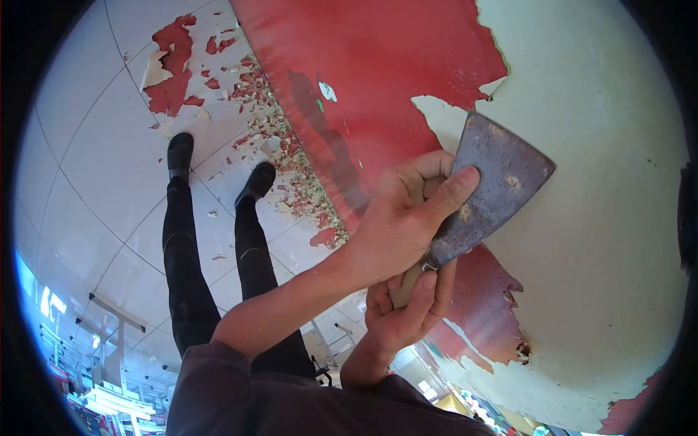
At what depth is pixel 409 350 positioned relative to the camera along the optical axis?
5.633 metres

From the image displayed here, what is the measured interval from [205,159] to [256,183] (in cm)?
26.8

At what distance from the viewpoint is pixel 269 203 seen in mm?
1065

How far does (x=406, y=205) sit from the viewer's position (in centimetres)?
15.3

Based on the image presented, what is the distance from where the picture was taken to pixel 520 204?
0.114 meters

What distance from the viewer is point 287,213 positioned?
1162 mm

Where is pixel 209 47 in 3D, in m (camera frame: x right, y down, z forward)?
(-0.546, -0.634, 0.500)

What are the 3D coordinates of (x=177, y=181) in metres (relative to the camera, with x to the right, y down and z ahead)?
(-0.717, -0.148, 0.670)

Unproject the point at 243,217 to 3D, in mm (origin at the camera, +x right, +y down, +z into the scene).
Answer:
(-471, -6, 847)

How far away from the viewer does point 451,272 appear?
0.553ft

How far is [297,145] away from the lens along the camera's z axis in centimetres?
94.6

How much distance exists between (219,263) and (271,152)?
692 millimetres

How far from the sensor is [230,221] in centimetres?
97.4

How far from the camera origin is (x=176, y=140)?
633 millimetres
